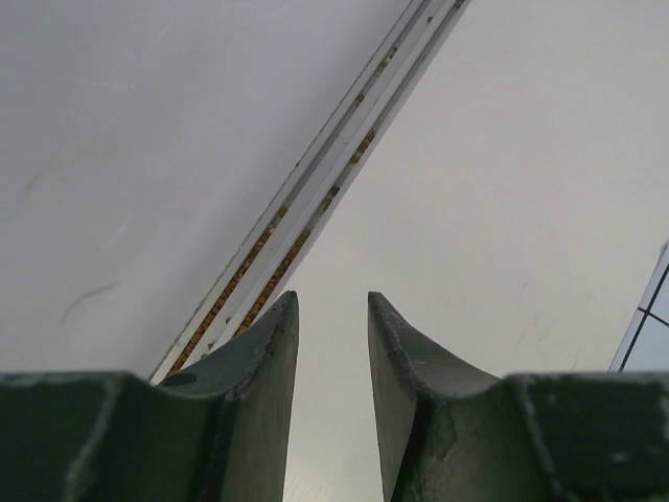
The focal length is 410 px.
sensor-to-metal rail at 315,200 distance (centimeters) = 40
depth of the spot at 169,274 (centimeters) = 31
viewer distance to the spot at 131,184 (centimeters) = 22
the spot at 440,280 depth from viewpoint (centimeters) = 36
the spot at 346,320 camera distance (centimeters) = 35
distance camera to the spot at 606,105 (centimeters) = 39
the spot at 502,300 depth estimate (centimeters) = 35
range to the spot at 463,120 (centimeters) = 39
